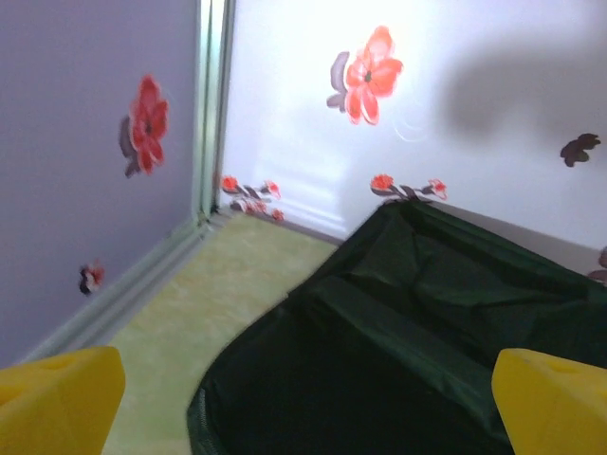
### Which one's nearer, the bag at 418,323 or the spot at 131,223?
bag at 418,323

